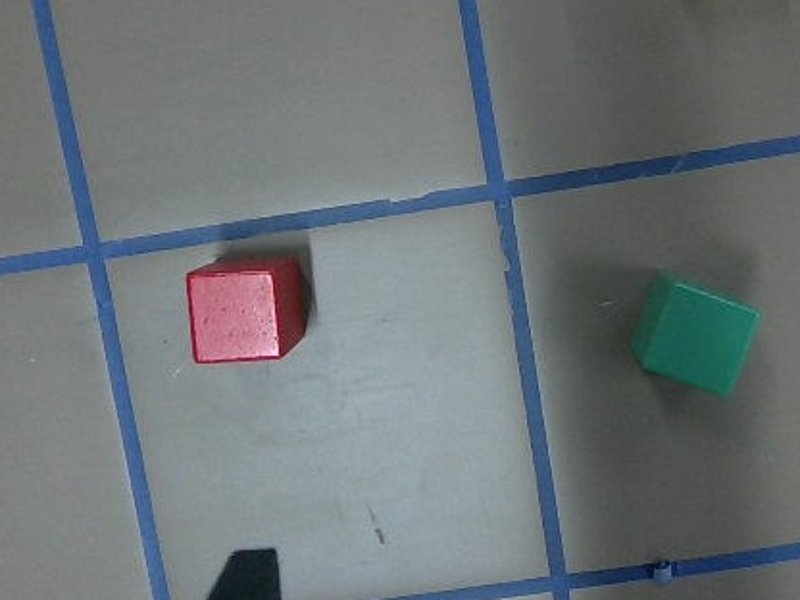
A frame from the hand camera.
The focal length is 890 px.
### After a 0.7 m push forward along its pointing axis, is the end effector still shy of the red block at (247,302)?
No.

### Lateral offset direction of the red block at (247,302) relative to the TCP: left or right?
left

